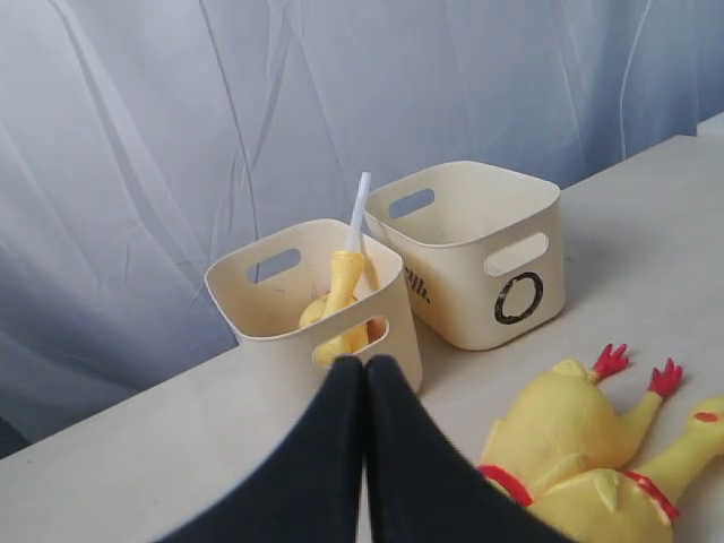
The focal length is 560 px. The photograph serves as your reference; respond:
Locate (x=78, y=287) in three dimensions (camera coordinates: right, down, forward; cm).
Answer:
(-43.3, 6.4, 86.2)

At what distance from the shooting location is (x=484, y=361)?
619mm

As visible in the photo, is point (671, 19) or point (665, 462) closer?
point (665, 462)

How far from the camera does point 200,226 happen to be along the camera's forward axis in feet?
2.851

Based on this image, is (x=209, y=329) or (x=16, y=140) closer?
(x=16, y=140)

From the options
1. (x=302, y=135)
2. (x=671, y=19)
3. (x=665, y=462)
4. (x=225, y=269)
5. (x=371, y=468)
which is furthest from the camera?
(x=671, y=19)

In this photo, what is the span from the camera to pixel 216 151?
84.0 cm

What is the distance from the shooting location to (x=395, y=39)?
90.2cm

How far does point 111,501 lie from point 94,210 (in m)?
0.416

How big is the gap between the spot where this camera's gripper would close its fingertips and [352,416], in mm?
30

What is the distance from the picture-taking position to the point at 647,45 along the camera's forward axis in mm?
1062

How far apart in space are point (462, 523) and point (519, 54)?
3.432 ft

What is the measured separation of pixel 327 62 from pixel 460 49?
0.242 m

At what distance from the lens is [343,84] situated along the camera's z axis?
89.0 centimetres

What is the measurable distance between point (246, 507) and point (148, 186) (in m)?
0.825

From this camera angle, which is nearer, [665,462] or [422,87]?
[665,462]

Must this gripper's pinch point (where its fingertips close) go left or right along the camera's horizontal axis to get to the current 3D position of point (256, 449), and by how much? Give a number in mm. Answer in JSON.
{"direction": "left", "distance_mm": 111}

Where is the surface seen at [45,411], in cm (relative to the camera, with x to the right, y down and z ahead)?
(-54.5, 28.5, 97.4)

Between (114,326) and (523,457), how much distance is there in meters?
0.712

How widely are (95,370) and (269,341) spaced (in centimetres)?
61.5

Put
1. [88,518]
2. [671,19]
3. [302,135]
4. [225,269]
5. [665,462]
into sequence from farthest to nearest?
[671,19] → [302,135] → [225,269] → [88,518] → [665,462]

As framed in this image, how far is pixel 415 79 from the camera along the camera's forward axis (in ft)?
3.077

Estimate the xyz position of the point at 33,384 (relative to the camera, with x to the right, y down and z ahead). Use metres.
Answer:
(-0.549, 0.231, 0.945)

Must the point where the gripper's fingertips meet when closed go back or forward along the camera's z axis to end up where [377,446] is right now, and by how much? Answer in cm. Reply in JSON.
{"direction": "back", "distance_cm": 3.4}

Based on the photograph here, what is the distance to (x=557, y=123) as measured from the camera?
3.563ft

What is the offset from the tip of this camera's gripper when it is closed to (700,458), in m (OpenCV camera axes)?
(0.249, 0.124, 0.294)

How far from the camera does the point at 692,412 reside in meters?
0.450
